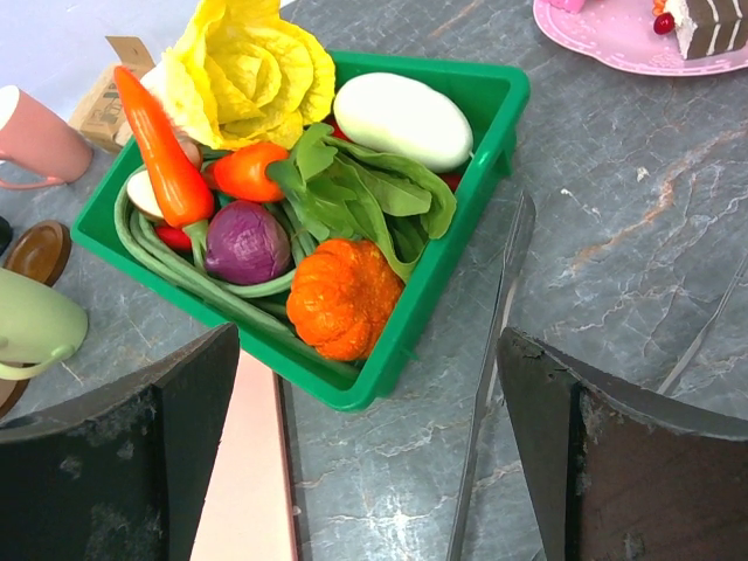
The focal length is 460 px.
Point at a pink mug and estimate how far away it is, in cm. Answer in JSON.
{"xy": [40, 143], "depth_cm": 54.1}
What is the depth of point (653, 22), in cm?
32.0
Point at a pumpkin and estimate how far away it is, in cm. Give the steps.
Pixel: (346, 291)
Edge pixels: (315, 347), (368, 240)
Size in pixels = sqrt((368 - 315)**2 + (347 - 240)**2) = 119 px
True size ~ 7.6 cm
Depth = focal length * true size / size in pixels = 460 * 7.6 / 119 = 29.4 cm
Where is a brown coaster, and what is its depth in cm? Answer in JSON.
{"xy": [40, 254], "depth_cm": 54.8}
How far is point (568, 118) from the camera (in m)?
0.342
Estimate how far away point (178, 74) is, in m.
0.325
